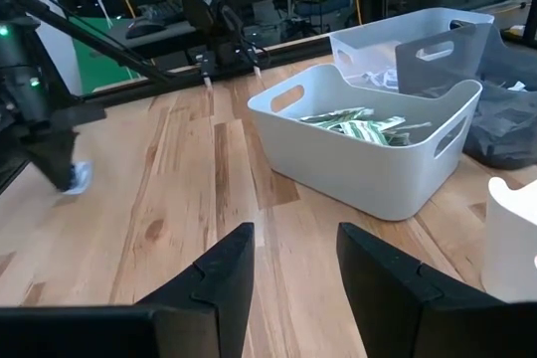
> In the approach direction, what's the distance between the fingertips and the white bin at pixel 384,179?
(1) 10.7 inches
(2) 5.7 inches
(2) 5.7 inches
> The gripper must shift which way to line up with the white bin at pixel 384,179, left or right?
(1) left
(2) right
(2) right
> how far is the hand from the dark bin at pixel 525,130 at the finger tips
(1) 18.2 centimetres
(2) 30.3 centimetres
(2) 30.3 centimetres
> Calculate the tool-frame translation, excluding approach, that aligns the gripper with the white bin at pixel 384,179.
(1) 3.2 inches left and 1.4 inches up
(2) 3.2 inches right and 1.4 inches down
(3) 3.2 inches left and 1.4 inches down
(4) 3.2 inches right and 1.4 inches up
(2) 3.2 inches right and 1.4 inches down
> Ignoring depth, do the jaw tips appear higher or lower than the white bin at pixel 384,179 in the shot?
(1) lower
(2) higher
(1) lower
